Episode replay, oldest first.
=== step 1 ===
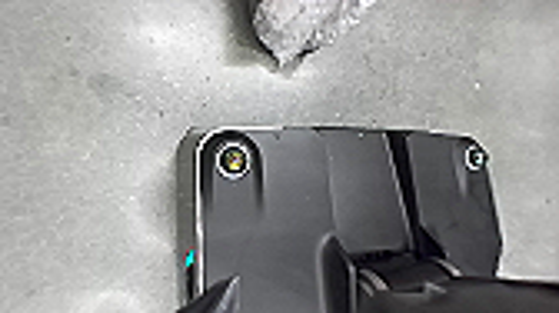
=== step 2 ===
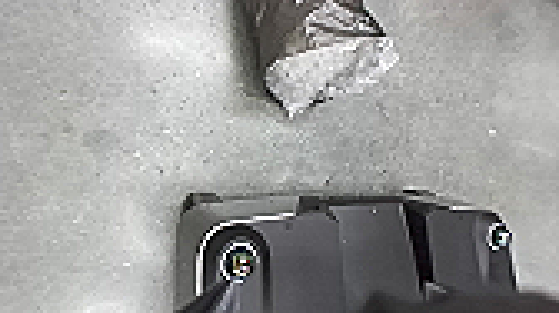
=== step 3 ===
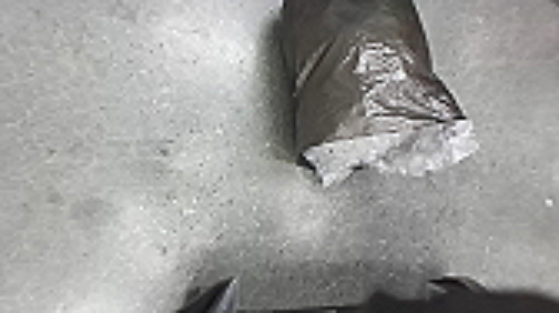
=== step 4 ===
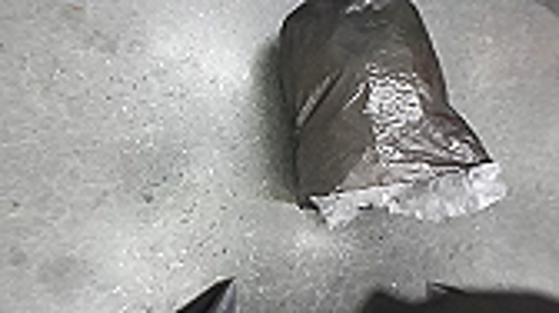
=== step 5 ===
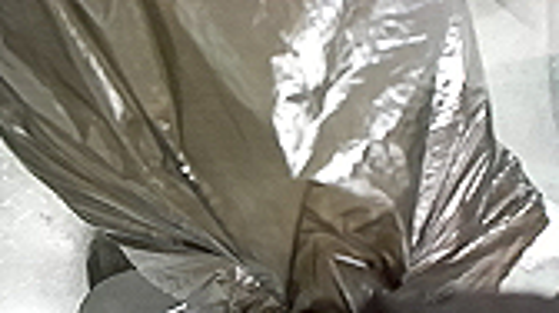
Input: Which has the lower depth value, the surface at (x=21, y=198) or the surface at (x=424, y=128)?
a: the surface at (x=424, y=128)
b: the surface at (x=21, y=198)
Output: a: the surface at (x=424, y=128)
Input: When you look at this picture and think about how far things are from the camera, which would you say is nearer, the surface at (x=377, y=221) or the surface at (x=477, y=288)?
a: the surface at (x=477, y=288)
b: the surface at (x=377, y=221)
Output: b: the surface at (x=377, y=221)
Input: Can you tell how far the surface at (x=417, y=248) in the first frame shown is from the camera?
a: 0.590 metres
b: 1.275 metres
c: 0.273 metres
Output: a: 0.590 metres
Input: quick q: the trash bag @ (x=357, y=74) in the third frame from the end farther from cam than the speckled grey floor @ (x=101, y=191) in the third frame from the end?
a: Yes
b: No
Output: b: No
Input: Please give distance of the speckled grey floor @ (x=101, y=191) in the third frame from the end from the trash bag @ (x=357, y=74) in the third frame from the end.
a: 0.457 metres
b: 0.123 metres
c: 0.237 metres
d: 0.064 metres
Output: a: 0.457 metres
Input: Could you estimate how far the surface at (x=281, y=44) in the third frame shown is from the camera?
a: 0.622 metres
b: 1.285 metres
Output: a: 0.622 metres
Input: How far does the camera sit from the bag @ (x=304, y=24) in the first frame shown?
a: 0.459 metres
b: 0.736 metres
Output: b: 0.736 metres
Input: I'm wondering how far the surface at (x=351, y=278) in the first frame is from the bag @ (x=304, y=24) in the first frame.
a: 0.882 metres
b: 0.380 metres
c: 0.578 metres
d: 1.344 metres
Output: c: 0.578 metres
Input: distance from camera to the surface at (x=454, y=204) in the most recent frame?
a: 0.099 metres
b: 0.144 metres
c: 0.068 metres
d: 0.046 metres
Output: b: 0.144 metres
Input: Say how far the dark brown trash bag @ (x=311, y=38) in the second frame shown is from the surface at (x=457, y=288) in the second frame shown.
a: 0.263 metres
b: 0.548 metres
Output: b: 0.548 metres
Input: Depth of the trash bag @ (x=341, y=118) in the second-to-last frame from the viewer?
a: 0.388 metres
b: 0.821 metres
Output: a: 0.388 metres
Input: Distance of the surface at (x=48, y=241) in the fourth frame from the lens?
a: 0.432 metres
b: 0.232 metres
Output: a: 0.432 metres
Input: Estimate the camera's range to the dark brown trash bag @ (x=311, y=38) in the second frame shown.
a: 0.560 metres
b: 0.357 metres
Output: a: 0.560 metres
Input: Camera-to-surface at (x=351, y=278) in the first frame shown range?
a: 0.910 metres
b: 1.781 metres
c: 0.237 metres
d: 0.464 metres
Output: d: 0.464 metres
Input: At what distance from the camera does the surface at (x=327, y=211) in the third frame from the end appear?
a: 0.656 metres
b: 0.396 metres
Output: a: 0.656 metres
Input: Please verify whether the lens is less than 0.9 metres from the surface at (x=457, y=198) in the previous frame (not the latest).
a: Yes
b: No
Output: a: Yes
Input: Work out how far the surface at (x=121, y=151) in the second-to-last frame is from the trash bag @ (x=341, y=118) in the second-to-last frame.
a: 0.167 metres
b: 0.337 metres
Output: b: 0.337 metres
